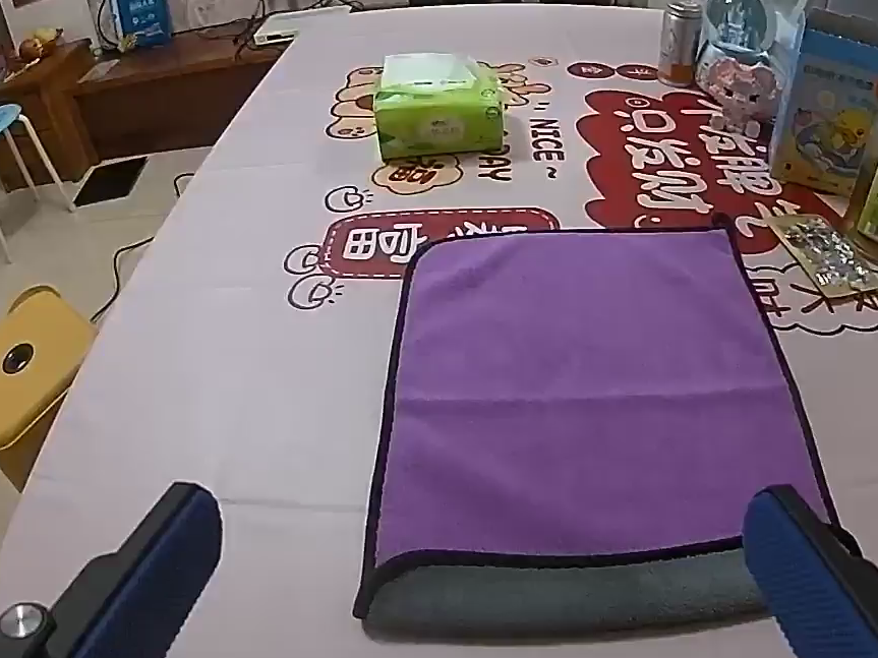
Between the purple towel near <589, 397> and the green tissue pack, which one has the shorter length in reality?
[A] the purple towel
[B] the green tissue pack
[B] the green tissue pack
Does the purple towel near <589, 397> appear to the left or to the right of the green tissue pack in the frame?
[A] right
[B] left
[A] right
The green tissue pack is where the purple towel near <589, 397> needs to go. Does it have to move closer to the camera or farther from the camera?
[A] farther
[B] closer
[A] farther
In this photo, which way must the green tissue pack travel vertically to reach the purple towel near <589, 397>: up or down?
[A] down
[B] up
[A] down
